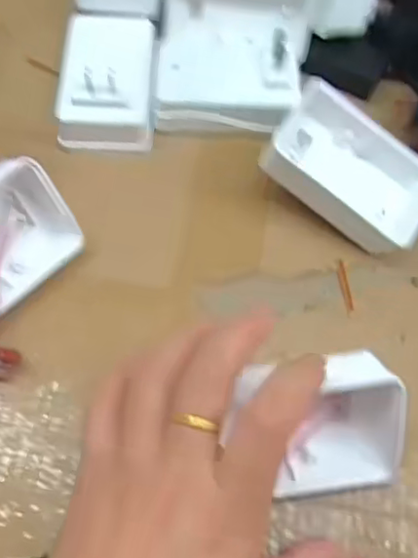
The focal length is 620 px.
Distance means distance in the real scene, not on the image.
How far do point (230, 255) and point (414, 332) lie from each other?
0.341 ft

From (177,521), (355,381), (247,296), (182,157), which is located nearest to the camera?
(177,521)

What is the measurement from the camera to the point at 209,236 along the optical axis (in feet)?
1.127

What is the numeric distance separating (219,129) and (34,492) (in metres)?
0.227

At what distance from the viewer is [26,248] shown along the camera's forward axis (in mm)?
317

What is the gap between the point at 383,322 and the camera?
329 millimetres

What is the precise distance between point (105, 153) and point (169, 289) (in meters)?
0.096

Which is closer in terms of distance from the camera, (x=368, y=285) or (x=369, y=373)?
(x=369, y=373)

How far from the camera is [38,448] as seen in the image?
0.935 ft

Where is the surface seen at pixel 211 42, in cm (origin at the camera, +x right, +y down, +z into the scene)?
(0.2, -15.6, 40.2)

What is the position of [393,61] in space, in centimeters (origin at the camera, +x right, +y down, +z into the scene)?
(11.9, -14.0, 40.0)

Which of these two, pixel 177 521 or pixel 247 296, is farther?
pixel 247 296

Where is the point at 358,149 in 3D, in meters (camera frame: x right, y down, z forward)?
(0.083, -0.072, 0.347)

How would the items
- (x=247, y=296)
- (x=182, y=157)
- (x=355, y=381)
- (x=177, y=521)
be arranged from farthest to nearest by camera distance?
1. (x=182, y=157)
2. (x=247, y=296)
3. (x=355, y=381)
4. (x=177, y=521)

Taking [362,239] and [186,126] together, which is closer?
[362,239]

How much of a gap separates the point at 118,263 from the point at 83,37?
0.144 meters

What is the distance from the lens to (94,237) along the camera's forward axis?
33.8 cm

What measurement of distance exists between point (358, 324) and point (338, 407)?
0.181ft

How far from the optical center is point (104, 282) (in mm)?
326

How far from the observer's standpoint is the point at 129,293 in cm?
32.5

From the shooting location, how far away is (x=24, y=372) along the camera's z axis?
11.73 inches

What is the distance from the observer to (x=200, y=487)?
0.672 feet

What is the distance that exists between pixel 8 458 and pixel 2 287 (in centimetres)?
8.1
